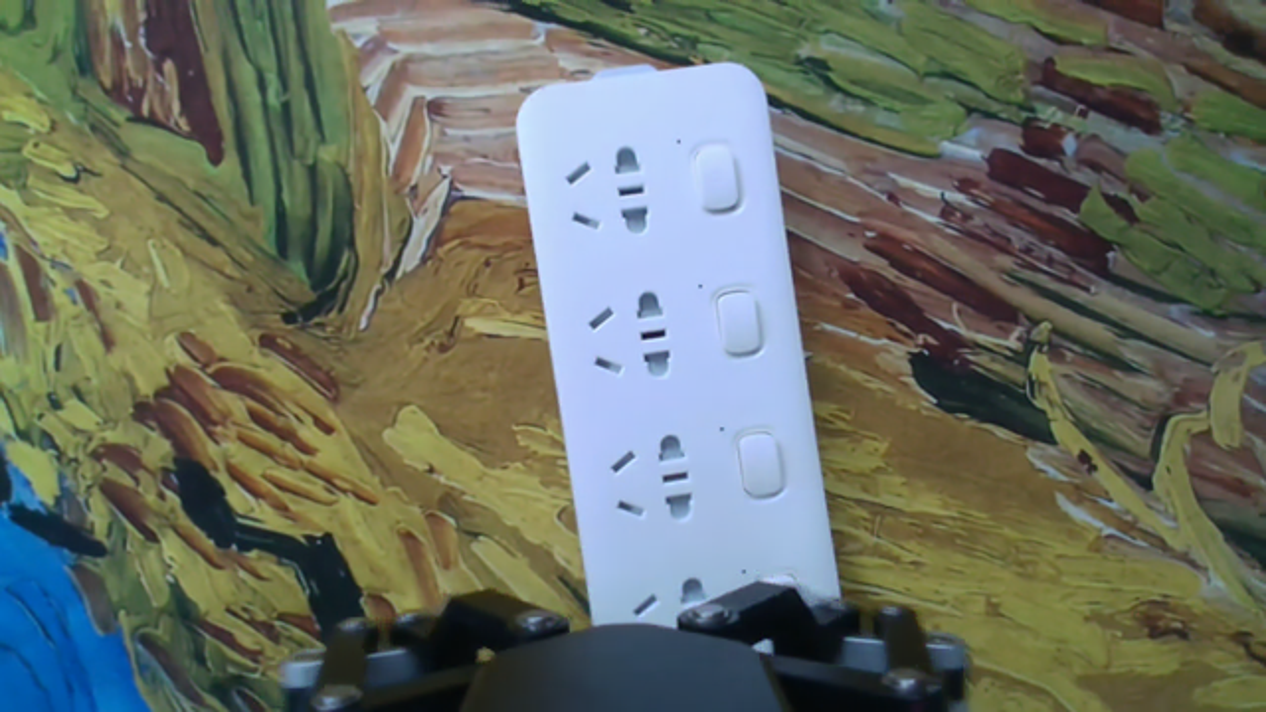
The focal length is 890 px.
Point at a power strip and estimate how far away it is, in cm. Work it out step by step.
Pixel: (643, 139)
Opposite edges: (551, 361), (796, 324)
Size in the image = √((796 - 551)² + (361 - 324)²) = 248 px
True size ≈ 7.1 cm
Depth = focal length × true size / size in the image = 890 × 7.1 / 248 = 25.5 cm
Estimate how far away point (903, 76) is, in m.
0.285
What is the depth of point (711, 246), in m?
0.252
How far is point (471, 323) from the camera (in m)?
0.276
